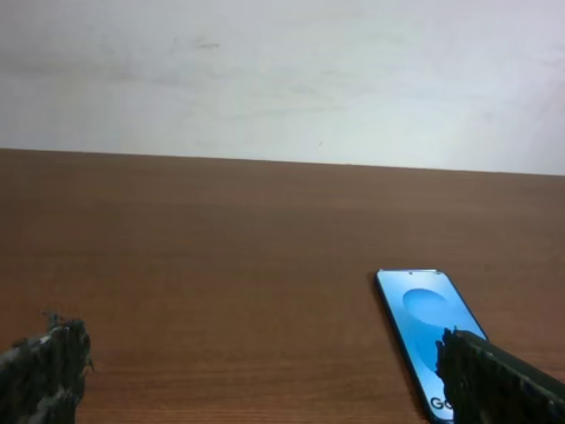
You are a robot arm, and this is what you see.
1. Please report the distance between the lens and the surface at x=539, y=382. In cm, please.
Maybe 7.1 cm.
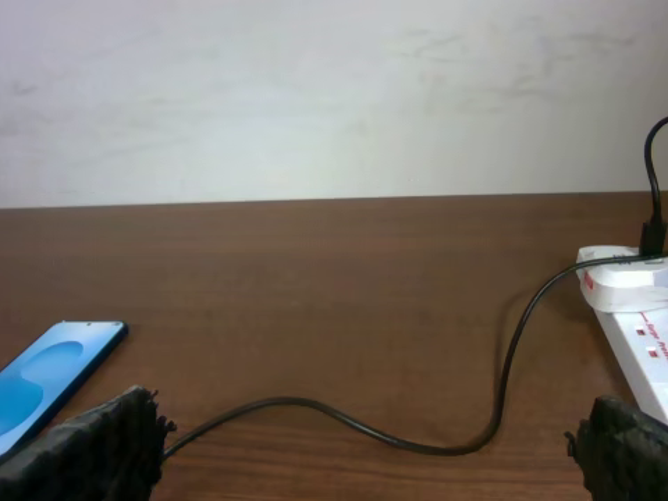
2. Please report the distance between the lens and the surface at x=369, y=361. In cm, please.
Maybe 35.1 cm.
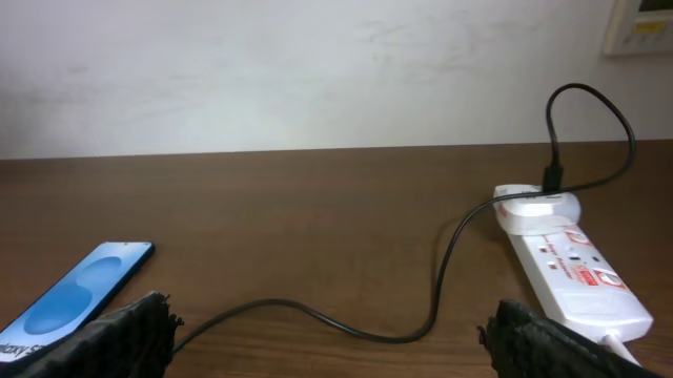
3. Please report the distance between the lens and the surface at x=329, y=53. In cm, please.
Maybe 55.6 cm.
